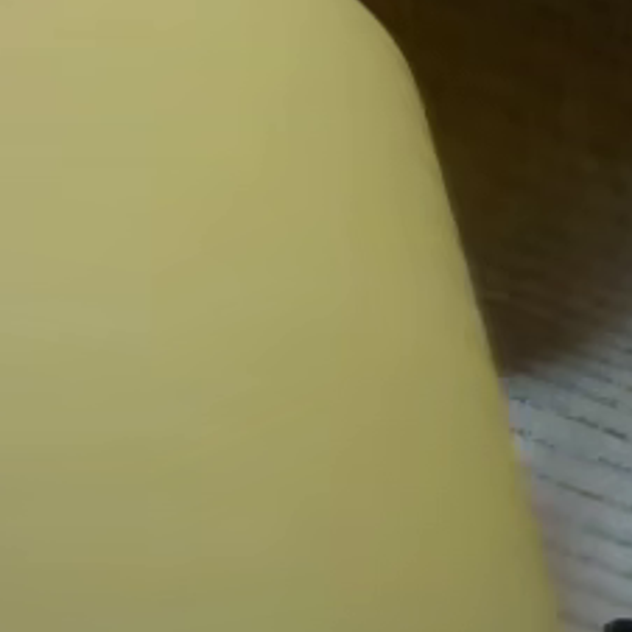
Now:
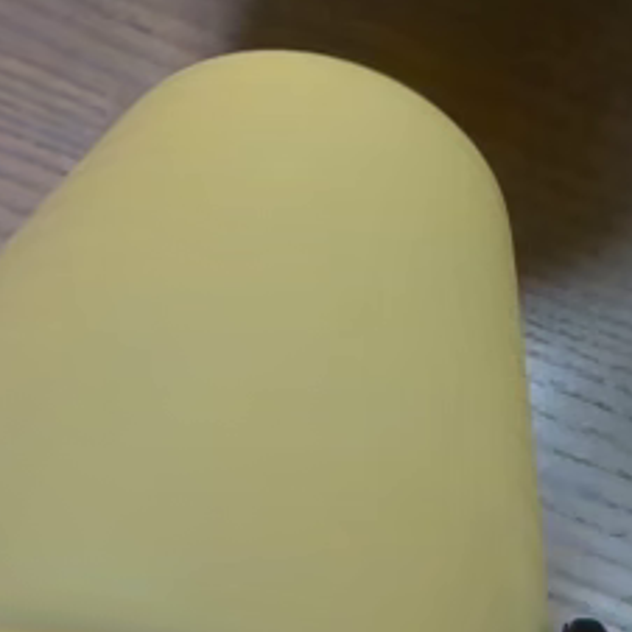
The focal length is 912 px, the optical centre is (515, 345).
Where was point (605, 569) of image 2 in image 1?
[617, 611]
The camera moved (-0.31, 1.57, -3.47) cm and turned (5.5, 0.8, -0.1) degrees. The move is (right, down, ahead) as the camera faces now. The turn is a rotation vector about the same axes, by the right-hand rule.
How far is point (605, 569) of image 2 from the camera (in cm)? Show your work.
Same point in image 1: (617, 611)
Lens distortion: small
Corrected for the turn = (617, 611) rotated by (-5.5, -0.8, 0.1) degrees = (607, 709)
Parallax in y = 709 − 569 = 140 px
Pixels from centre = 709 − 345 = 364 px
Depth = (focal length × move down − pixels from centre × move ahead) ÷ parallax = (912 × 1.57 − 364 × (-3.47)) ÷ 140 = (1431.84 − (-1263.08)) ÷ 140 = 2694.92 ÷ 140 = 19.2 cm
